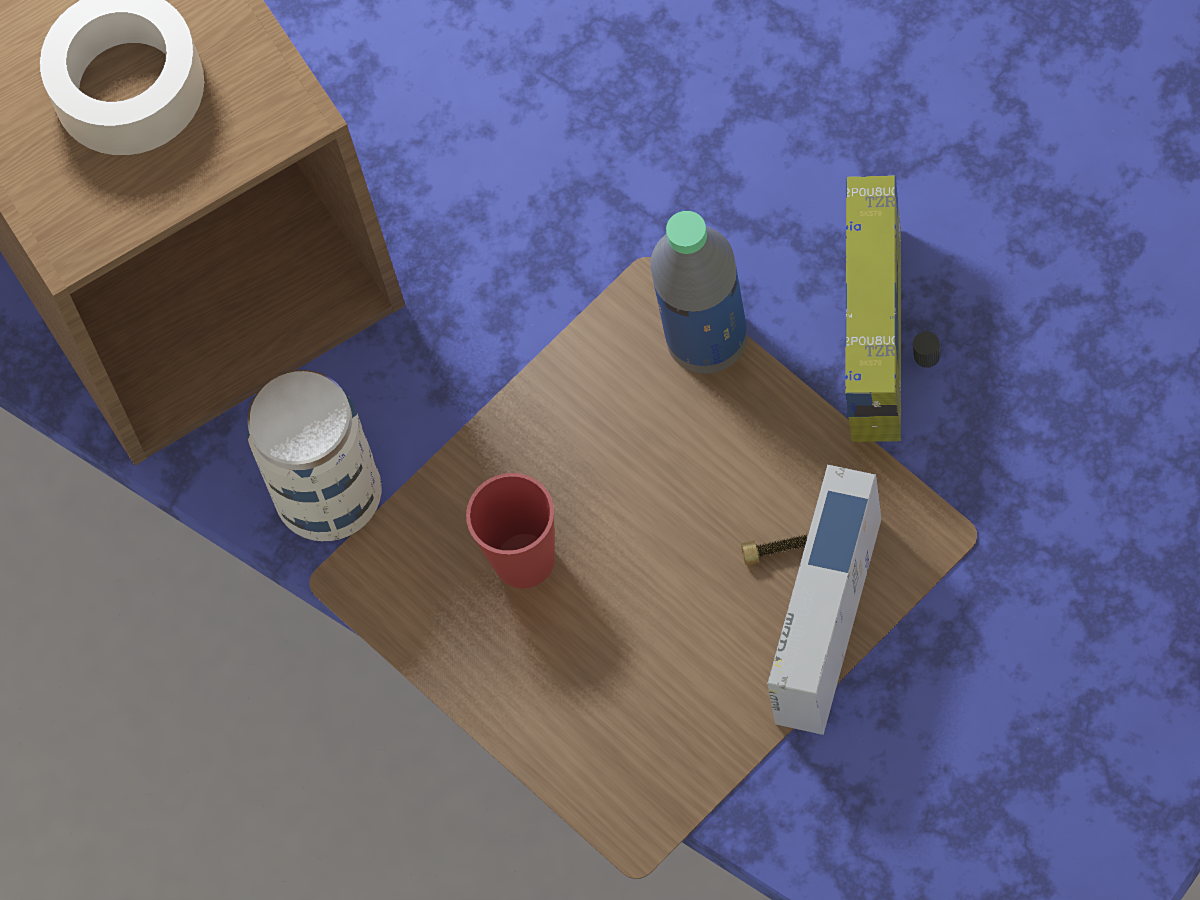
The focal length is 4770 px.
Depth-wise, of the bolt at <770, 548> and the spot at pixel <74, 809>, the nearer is the bolt at <770, 548>.
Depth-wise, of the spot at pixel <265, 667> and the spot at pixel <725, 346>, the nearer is the spot at pixel <725, 346>.
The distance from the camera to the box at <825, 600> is 3.60 meters.
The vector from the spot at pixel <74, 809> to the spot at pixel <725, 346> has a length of 1.20 meters.
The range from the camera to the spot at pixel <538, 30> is 3.93 meters.
